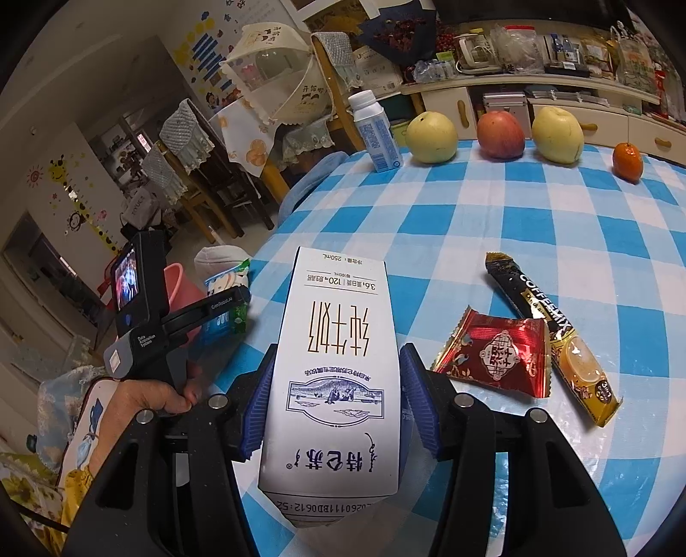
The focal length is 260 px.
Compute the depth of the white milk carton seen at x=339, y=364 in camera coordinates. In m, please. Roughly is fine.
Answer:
About 0.11 m
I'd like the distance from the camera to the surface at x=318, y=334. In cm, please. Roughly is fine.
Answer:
About 12 cm
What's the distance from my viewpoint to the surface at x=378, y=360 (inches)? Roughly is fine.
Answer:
About 4 in
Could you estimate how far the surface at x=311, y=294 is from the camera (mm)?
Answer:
About 129 mm
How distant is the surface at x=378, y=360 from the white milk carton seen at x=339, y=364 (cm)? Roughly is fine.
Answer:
About 2 cm
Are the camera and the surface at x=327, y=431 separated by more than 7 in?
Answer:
No
